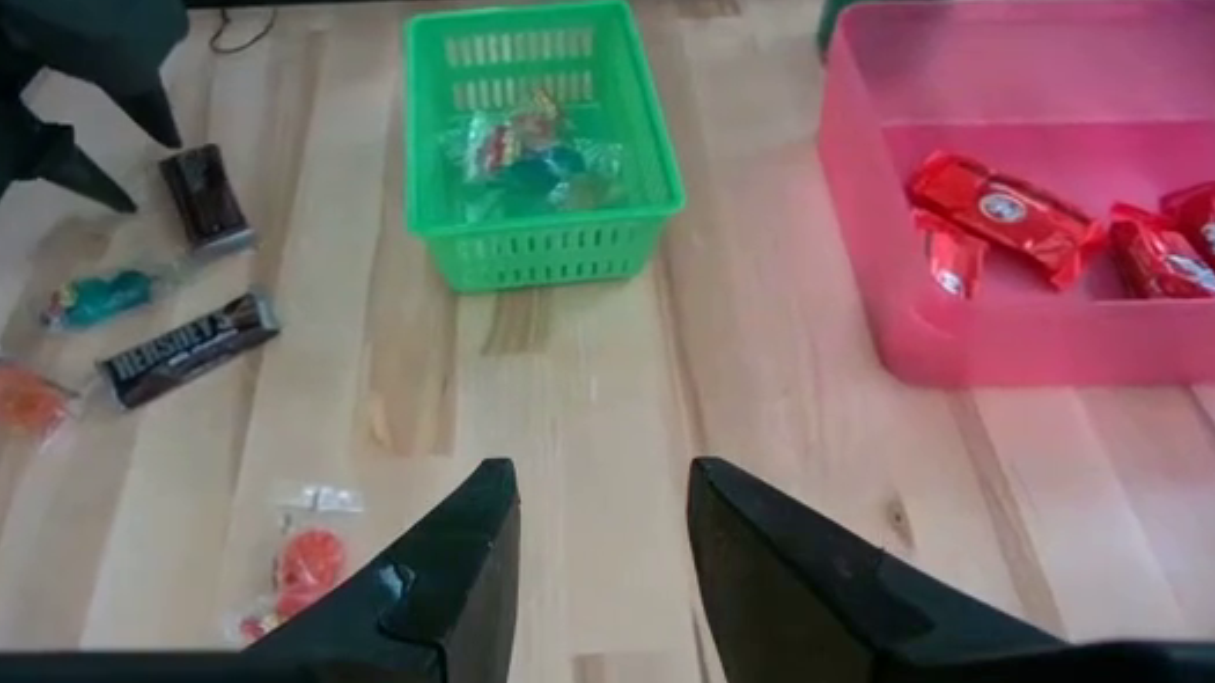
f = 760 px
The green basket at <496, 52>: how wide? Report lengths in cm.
11.2 cm

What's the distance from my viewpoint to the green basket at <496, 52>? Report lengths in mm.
392 mm

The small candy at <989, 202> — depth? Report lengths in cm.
35.2 cm

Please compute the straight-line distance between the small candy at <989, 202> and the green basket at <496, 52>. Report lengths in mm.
254 mm

